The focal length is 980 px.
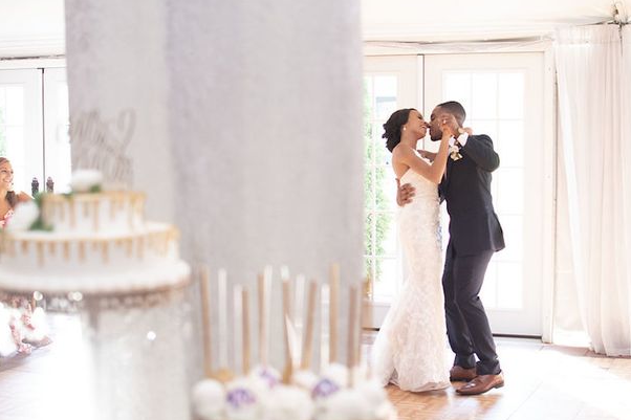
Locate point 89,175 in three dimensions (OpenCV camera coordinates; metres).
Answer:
(-0.51, -0.08, 2.24)

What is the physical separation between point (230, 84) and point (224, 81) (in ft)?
0.05

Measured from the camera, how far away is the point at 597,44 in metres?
6.94

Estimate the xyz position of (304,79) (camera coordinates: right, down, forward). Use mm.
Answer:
(-29, -345, 2582)

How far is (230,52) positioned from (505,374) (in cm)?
424

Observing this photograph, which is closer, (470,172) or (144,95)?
(144,95)

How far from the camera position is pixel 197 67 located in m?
2.61

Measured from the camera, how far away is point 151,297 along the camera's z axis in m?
2.08

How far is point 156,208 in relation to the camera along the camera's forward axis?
267cm

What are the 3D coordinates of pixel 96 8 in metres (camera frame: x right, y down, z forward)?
(-0.59, -0.55, 2.68)

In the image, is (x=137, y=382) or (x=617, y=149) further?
(x=617, y=149)

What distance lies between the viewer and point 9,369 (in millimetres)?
6467

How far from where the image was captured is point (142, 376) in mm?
2693

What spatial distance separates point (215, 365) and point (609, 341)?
4.88 metres

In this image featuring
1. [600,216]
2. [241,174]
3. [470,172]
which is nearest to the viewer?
[241,174]

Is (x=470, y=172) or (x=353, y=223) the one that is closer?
(x=353, y=223)

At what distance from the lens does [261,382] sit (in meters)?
2.00

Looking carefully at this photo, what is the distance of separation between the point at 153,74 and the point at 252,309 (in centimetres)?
69

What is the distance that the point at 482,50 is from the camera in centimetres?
739

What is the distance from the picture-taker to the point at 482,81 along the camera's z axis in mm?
7466

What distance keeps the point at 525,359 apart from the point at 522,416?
1487 mm

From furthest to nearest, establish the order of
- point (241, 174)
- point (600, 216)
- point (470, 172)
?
point (600, 216) → point (470, 172) → point (241, 174)

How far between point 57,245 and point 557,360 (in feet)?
17.0
